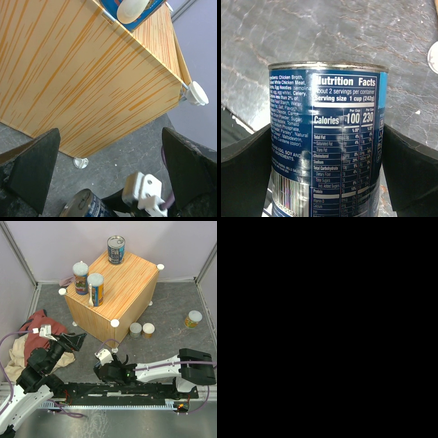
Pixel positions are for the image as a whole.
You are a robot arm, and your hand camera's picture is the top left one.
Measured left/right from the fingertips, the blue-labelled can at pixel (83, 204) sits 4.5 cm left.
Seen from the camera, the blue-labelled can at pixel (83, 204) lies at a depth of 28.8 cm.
